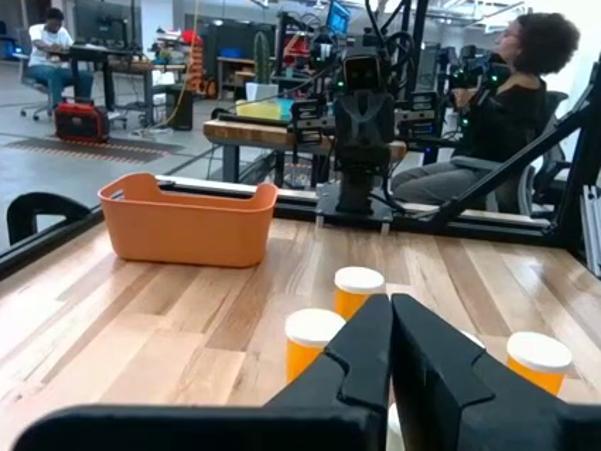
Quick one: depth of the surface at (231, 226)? 54.4 centimetres.
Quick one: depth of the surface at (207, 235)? 55.0 centimetres.
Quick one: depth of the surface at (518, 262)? 64.2 centimetres.
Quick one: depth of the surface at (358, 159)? 71.2 centimetres.
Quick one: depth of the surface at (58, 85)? 473.0 centimetres.
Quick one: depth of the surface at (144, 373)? 37.6 centimetres.
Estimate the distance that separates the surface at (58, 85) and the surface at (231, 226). 493.0 centimetres.
